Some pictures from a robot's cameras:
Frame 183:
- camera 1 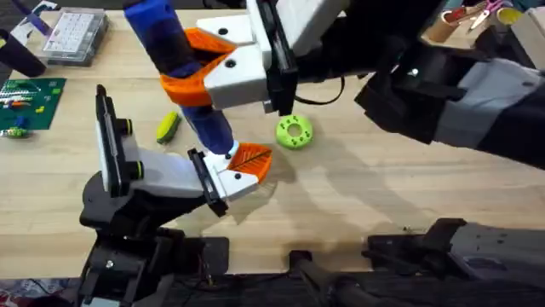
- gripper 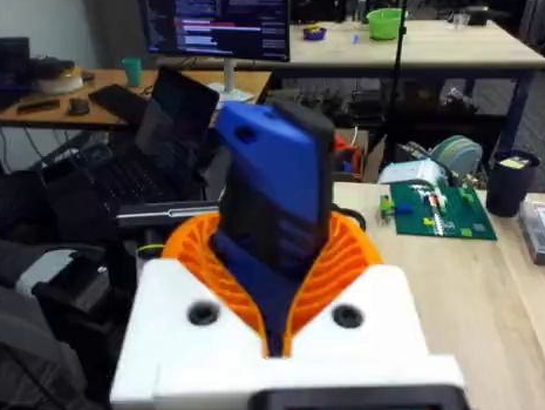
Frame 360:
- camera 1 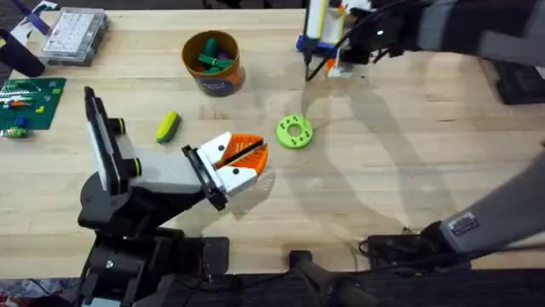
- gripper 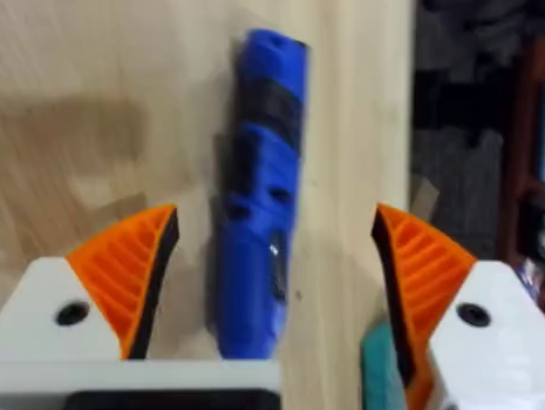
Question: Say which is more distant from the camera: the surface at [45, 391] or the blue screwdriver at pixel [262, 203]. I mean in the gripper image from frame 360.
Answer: the blue screwdriver at pixel [262, 203]

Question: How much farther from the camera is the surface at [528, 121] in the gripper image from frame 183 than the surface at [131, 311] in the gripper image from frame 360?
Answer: 2.96 m

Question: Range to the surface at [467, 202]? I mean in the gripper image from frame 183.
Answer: 0.82 m

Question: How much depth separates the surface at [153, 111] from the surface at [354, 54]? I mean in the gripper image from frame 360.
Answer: 0.07 m

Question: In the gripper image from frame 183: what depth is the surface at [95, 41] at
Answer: 3.11 m

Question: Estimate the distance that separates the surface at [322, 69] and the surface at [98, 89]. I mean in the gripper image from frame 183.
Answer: 0.99 m

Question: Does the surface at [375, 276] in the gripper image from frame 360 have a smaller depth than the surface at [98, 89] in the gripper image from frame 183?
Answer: yes

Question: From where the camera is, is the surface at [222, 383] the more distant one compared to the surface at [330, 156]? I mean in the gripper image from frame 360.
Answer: no

